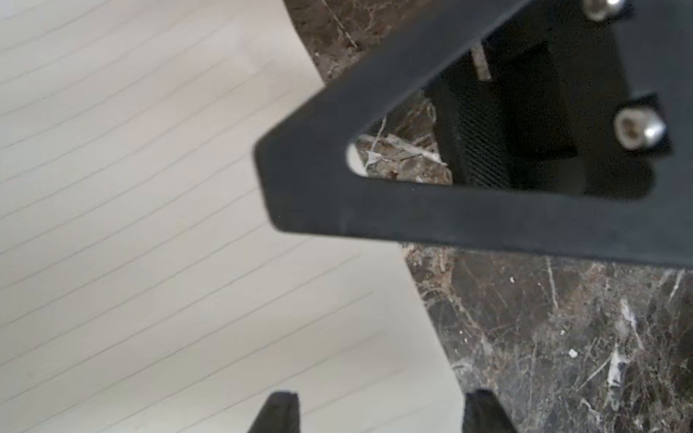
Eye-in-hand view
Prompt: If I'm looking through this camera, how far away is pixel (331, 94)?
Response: It's roughly 8.0 cm from the lens.

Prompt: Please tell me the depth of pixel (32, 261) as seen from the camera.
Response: Around 16.2 cm.

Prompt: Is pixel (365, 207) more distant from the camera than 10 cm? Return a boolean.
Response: false

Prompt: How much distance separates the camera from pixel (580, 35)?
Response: About 8.3 cm.

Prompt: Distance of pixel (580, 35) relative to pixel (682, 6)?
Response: roughly 1.6 cm

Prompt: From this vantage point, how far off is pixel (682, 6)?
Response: 7.1 cm, roughly.

